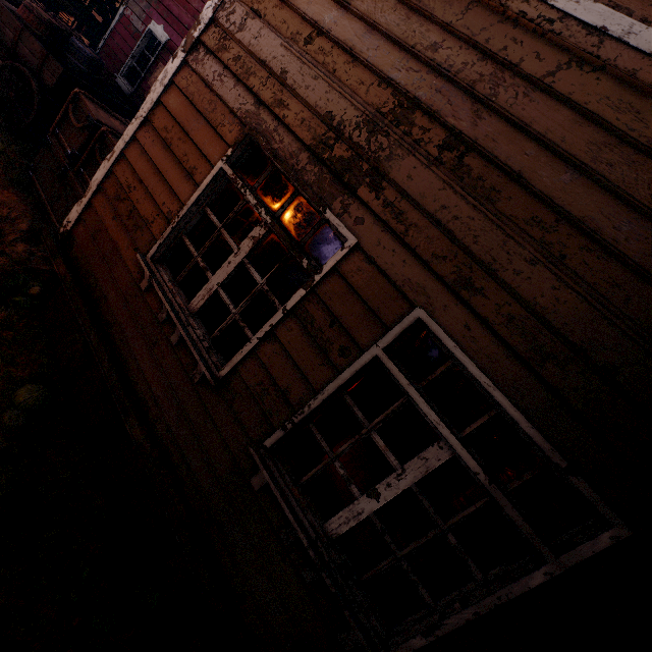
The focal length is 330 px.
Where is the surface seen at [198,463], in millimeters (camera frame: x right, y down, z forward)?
(-1009, 1081, 2572)

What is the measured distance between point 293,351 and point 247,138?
5.81ft

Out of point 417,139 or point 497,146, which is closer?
point 497,146

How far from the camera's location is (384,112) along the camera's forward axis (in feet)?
7.11

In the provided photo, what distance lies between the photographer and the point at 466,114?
6.36ft

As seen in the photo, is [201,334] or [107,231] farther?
[107,231]

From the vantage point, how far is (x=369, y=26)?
2266mm

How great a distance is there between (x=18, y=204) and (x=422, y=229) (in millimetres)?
6343

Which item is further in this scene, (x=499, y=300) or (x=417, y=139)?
(x=417, y=139)

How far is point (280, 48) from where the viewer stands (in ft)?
8.38

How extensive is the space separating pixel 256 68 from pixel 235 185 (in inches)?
37.8

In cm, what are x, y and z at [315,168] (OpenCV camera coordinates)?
(-8, -113, 235)

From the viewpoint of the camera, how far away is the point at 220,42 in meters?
2.85

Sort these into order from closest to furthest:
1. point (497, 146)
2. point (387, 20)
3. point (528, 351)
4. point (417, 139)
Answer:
1. point (528, 351)
2. point (497, 146)
3. point (417, 139)
4. point (387, 20)

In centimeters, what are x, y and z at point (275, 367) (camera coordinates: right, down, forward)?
(-36, 30, 234)

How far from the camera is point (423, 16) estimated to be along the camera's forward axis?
6.91ft

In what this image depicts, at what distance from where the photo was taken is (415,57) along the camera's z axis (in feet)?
6.91

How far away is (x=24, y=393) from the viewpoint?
10.1 ft

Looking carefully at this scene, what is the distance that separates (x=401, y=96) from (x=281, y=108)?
94 centimetres

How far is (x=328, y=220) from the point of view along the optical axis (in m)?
2.27

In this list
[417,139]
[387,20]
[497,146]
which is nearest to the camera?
[497,146]

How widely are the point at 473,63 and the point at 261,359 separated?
7.56 feet

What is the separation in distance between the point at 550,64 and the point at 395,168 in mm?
935
